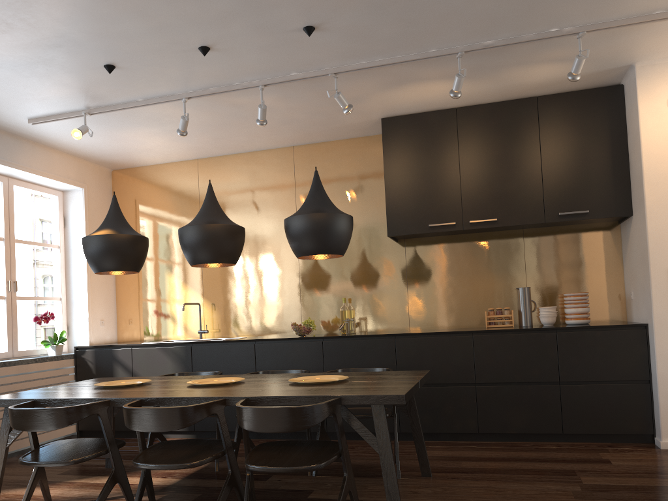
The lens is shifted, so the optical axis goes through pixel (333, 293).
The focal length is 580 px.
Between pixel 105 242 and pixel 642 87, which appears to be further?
pixel 642 87

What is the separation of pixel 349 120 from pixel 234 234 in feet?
7.07

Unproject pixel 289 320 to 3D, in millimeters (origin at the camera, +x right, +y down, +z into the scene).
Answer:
(-448, 268, 5781)

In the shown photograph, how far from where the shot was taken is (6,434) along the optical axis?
3.36 meters

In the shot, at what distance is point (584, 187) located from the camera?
463cm

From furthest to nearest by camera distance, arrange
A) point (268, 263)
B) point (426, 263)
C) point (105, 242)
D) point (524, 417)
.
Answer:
point (268, 263) > point (426, 263) > point (524, 417) > point (105, 242)

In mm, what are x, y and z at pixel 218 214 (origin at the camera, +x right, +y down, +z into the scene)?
(-705, -483, 3531)

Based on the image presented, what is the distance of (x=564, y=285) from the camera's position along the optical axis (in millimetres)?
5095

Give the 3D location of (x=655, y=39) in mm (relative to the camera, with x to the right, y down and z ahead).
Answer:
(2135, -1691, 3834)

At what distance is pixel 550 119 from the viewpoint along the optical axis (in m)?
4.71

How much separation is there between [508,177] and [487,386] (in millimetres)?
1732

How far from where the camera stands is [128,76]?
4.00 metres

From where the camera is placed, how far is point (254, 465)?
2.66m

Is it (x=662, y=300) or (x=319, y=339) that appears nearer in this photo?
(x=662, y=300)

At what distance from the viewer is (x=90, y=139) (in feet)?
17.4

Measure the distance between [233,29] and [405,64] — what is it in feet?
4.12

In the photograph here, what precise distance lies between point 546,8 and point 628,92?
150 centimetres

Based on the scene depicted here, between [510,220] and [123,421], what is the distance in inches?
156

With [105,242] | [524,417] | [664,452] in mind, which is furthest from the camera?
[524,417]

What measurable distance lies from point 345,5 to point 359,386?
6.93 ft

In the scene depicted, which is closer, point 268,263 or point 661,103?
point 661,103

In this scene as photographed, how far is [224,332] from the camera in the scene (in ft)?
19.6

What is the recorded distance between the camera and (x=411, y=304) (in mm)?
5454
